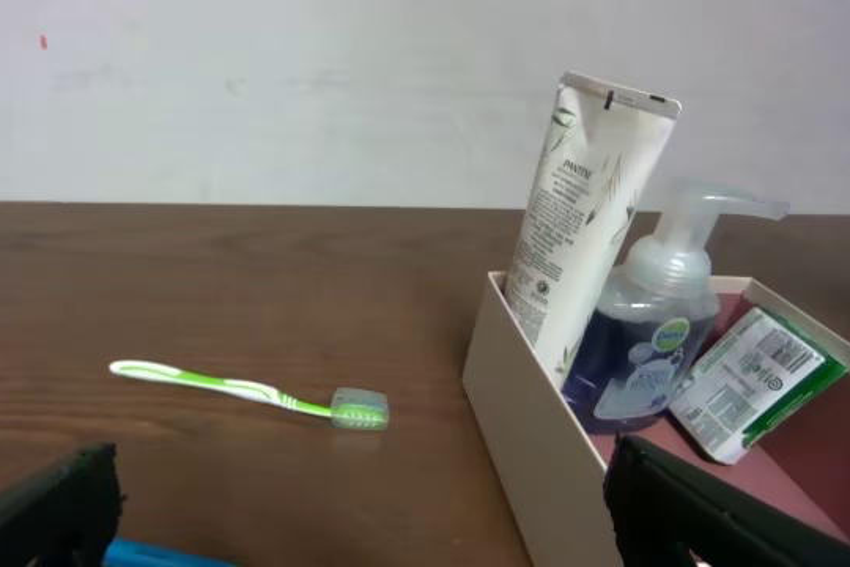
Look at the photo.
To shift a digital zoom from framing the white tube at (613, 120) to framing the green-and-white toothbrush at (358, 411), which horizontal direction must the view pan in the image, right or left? Left
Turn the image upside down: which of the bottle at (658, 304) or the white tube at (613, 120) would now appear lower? The white tube
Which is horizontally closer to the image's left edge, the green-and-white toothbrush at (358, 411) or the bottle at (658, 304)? The green-and-white toothbrush
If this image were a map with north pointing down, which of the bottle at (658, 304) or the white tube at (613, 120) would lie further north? The bottle
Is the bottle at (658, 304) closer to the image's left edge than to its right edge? No
